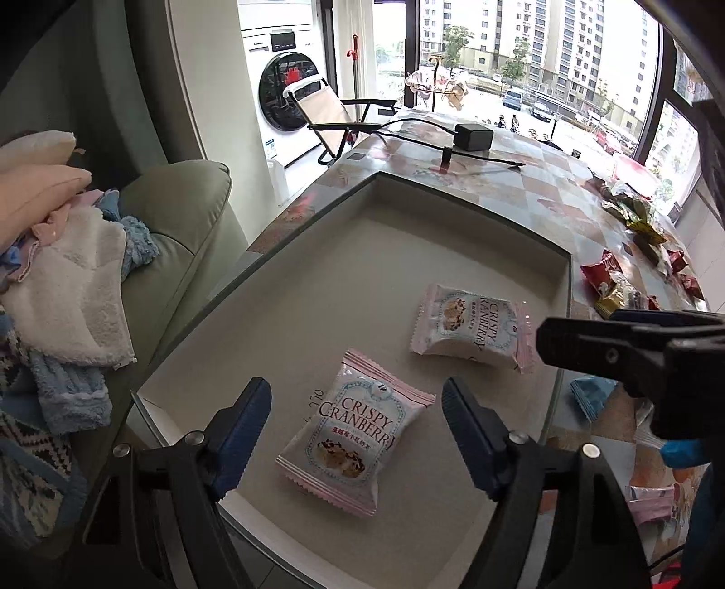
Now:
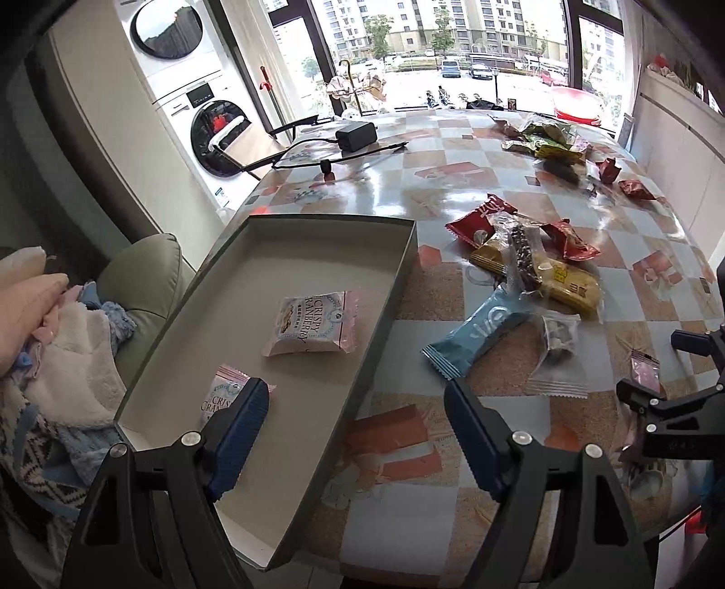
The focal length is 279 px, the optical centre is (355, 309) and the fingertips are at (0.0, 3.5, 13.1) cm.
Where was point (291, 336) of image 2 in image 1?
[465, 338]
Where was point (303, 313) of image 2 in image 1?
[478, 313]
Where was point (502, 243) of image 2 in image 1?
[621, 301]
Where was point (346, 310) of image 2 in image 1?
[519, 324]
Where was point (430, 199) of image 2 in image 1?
[558, 233]
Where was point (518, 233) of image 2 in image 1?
[637, 298]
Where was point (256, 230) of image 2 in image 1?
[377, 191]
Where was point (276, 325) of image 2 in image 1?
[429, 316]
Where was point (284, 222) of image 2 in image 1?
[419, 193]
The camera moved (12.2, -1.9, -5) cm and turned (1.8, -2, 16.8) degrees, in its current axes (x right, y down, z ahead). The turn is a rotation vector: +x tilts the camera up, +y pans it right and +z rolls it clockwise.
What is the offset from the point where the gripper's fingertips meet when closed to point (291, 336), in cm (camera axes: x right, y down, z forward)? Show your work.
Match in image 1: (465, 338)
Lens distortion: small
With the camera's turn undone = (465, 338) rotated by (-1.8, 2, -16.8) degrees = (482, 312)
Disparity in x = 482 − 291 = 191 px
Pixels from centre = 482 − 355 = 127 px
Depth = (focal length × move right − pixels from centre × move ahead) ÷ disparity = (279 × 12.2 − 127 × (-5)) ÷ 191 = (3403.8 − (-635)) ÷ 191 = 4038.8 ÷ 191 = 21.1 cm
Right of the camera = (x − centre x) × depth ÷ focal length = (291 − 355) × 21.1 ÷ 279 = -4.8 cm
Down from the camera = (y − centre y) × depth ÷ focal length = (336 − 309) × 21.1 ÷ 279 = 2.0 cm
Offset = (right, down, depth) − fingertips = (-4.8, 2.0, 21.1) − (0.0, 3.5, 13.1) = (-4.8, -1.5, 8.0) cm
Between the fingers? no
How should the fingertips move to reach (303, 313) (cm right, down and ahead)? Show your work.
Match in image 1: (478, 313)
Lens distortion: small
With the camera's turn undone = (478, 313) rotated by (-1.8, 2, -16.8) degrees = (487, 284)
Disparity in x = 487 − 303 = 184 px
Pixels from centre = 487 − 355 = 132 px
Depth = (focal length × move right − pixels from centre × move ahead) ÷ disparity = (279 × 12.2 − 132 × (-5)) ÷ 184 = (3403.8 − (-660)) ÷ 184 = 4063.8 ÷ 184 = 22.1 cm
Right of the camera = (x − centre x) × depth ÷ focal length = (303 − 355) × 22.1 ÷ 279 = -4.1 cm
Down from the camera = (y − centre y) × depth ÷ focal length = (313 − 309) × 22.1 ÷ 279 = 0.3 cm
Offset = (right, down, depth) − fingertips = (-4.1, 0.3, 22.1) − (0.0, 3.5, 13.1) = (-4.1, -3.2, 9.0) cm
Between the fingers? no
